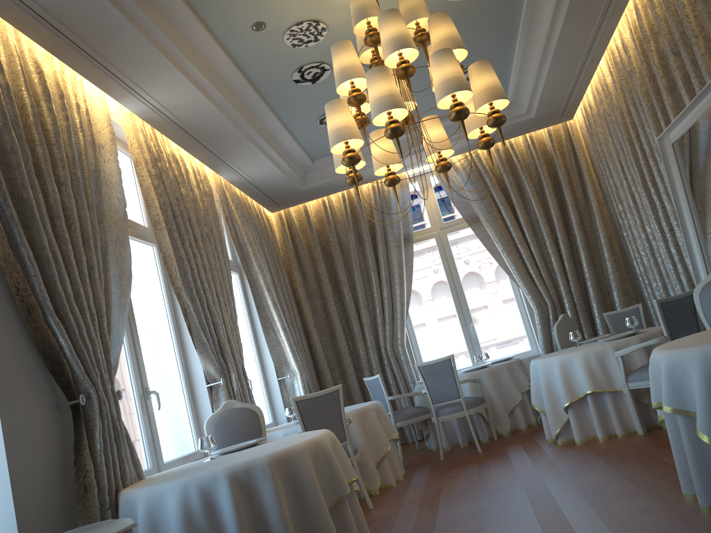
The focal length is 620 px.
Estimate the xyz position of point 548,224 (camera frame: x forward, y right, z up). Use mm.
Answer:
(9513, 2987, 649)

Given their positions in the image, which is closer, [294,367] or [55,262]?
[55,262]

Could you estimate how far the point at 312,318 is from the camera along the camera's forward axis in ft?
31.8

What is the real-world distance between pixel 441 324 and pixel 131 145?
11466 mm

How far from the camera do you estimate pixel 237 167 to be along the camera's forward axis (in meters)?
7.80

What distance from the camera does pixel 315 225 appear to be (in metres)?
10.1

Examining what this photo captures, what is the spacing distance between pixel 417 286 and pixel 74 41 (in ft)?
41.3

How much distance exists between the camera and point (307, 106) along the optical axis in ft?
23.8

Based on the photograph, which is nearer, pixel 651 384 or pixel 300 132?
pixel 651 384

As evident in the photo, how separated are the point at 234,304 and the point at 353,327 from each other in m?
2.89

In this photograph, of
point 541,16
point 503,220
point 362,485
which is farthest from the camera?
point 503,220

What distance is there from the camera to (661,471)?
4.13m

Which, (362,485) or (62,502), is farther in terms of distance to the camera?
(362,485)

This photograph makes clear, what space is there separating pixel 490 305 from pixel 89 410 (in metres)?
13.2

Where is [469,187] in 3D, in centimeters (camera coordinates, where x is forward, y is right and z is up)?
(957, 176, 124)

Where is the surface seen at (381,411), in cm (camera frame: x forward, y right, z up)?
(654, 28, -155)

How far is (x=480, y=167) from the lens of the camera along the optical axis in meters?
9.61

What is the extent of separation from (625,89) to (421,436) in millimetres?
5458

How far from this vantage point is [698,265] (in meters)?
5.86

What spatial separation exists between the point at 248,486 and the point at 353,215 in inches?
269

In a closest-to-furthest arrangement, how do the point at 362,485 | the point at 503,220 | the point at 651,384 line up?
the point at 651,384, the point at 362,485, the point at 503,220

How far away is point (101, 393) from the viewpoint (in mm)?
3975

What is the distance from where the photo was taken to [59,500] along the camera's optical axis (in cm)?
370
